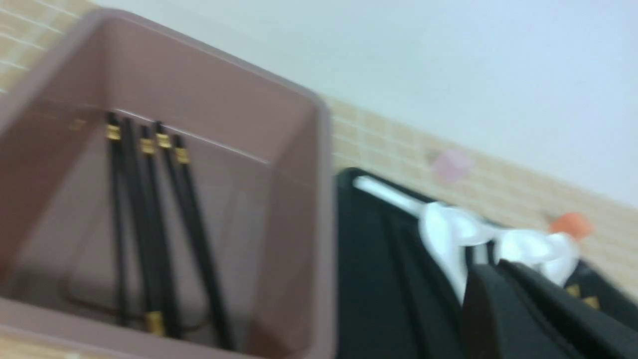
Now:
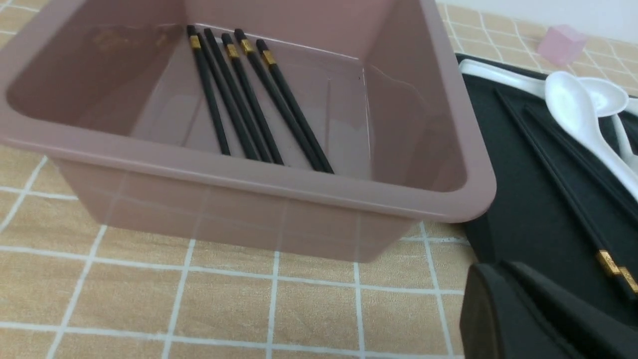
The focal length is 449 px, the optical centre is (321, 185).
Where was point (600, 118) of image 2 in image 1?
[465, 247]
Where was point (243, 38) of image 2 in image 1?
[161, 132]
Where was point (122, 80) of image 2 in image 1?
[28, 188]
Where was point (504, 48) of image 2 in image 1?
[402, 161]
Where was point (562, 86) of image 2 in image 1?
[439, 215]
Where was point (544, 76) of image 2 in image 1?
[427, 200]
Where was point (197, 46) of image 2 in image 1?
[114, 137]
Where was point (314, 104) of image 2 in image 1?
[217, 211]
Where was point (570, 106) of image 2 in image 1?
[441, 234]
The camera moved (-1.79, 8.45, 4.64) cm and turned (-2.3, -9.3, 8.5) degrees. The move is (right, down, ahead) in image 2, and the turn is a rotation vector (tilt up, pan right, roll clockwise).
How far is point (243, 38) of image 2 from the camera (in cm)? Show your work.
Same point in image 1: (161, 132)
Lens distortion: small
With the camera's turn undone = (161, 132) rotated by (2.3, 9.3, -8.5) degrees = (232, 134)
Parallax in y = 134 - 38 = 96 px
Pixels from centre = 134 - 185 = -51 px
Depth = (focal length · move down - pixels from centre · move ahead) / parallax = (449 · 8.45 - (-51) · 4.64) / 96 = (3794.05 - (-236.64)) / 96 = 4030.69 / 96 = 42.0 cm
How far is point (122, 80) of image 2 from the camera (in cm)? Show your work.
Same point in image 1: (28, 188)
Lens distortion: small
With the camera's turn undone = (28, 188) rotated by (2.3, 9.3, -8.5) degrees = (125, 205)
Parallax in y = 205 - 80 = 125 px
Pixels from centre = 205 - 185 = 20 px
Depth = (focal length · move down - pixels from centre · move ahead) / parallax = (449 · 8.45 - 20 · 4.64) / 125 = (3794.05 - 92.8) / 125 = 3701.25 / 125 = 29.6 cm
